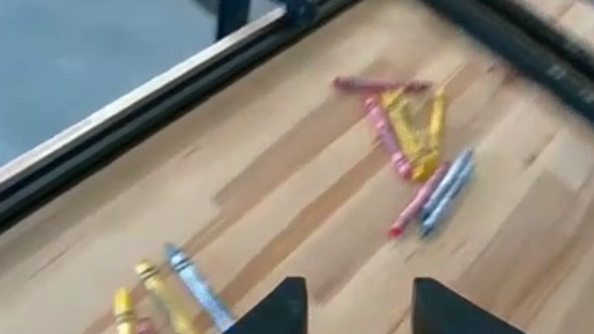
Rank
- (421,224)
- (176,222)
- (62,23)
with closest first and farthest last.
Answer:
(176,222) < (421,224) < (62,23)

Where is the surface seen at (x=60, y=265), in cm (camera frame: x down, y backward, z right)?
(6.4, -34.0, -15.2)

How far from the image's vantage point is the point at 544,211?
43.4cm

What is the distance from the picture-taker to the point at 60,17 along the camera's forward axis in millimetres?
1678

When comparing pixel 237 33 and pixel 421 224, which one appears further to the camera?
pixel 237 33

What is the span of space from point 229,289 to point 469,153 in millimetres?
235

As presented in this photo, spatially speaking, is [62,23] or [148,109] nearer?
[148,109]

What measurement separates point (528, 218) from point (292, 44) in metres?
0.258

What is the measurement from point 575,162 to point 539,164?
0.124ft

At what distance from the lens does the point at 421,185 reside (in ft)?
1.399

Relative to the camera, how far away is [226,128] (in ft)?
1.399

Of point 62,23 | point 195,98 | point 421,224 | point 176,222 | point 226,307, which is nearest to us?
point 226,307

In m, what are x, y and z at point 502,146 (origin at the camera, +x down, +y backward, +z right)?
(-0.018, -0.468, 0.184)

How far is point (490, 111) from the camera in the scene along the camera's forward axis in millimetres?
491

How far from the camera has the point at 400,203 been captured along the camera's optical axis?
1.357 ft

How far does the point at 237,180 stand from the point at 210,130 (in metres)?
0.051

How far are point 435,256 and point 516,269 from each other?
0.067 meters

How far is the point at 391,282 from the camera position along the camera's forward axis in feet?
1.221

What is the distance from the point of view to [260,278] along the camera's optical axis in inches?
14.08

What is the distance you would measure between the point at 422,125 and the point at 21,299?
0.335 meters

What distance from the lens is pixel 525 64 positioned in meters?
0.526

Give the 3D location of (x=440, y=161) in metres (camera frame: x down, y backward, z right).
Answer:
(-0.004, -0.445, 0.122)

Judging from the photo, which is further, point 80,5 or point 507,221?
point 80,5
